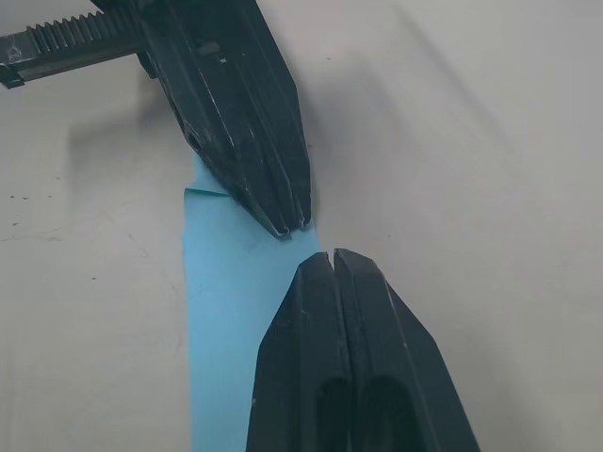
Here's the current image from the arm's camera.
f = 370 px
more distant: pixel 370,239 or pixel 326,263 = pixel 370,239
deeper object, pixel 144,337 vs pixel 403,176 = pixel 403,176
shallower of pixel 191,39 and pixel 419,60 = pixel 191,39
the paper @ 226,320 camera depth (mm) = 99
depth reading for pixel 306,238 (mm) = 114
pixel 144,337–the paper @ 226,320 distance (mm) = 25
